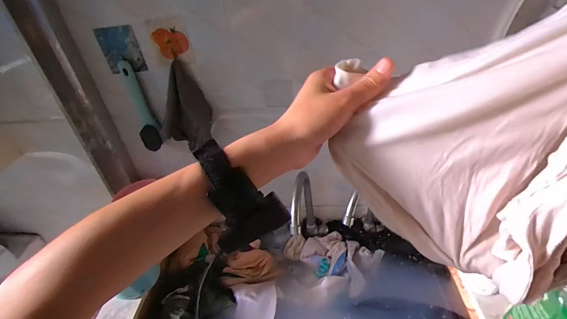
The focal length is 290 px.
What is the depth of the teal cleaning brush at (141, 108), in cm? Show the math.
Edges: (127, 61), (155, 151)
Real size across the view ≈ 19.8 cm
Size in the image = √((155 - 127)² + (151 - 61)²) = 94 px
Depth = focal length · real size / size in the image = 290 · 19.8 / 94 = 61.1 cm
